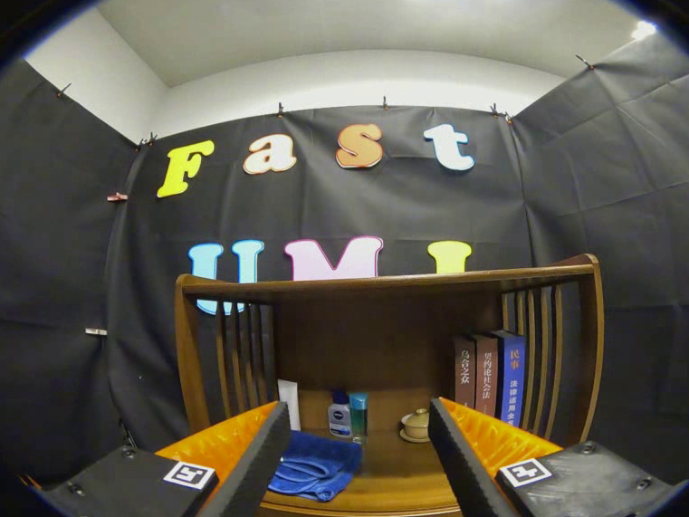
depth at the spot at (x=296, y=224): 45 in
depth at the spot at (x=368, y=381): 24 in
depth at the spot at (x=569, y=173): 36 in
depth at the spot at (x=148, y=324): 41 in
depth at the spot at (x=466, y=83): 56 in
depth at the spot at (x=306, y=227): 45 in
